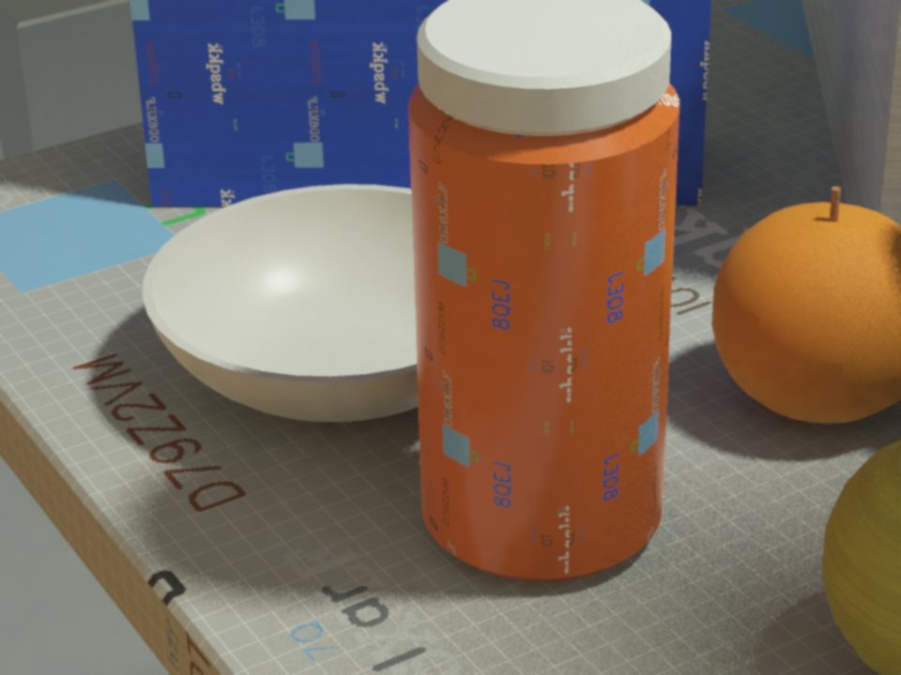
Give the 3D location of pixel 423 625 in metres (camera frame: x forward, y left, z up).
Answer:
(0.557, 0.007, -0.075)

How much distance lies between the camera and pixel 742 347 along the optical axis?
0.611 metres

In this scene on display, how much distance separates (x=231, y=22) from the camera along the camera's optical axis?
0.716 meters

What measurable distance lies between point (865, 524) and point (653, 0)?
25.5cm

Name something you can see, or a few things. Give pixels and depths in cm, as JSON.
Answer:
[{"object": "jar", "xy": [542, 279], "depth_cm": 51.5}]

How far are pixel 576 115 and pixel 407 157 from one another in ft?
0.815

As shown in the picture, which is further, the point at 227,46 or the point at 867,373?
the point at 227,46

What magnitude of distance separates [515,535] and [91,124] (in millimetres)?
1818

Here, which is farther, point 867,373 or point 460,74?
point 867,373

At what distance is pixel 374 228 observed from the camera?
69.4 centimetres

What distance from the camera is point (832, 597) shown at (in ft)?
1.702

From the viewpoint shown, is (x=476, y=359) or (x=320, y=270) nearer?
(x=476, y=359)

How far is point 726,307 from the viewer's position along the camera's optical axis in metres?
0.615

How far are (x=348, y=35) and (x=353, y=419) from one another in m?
0.158

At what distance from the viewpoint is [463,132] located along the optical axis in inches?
19.94

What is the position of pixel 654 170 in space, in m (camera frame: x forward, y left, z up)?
(0.514, -0.049, 0.040)

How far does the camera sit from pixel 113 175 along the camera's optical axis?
77.6 cm

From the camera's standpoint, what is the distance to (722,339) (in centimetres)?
62.0
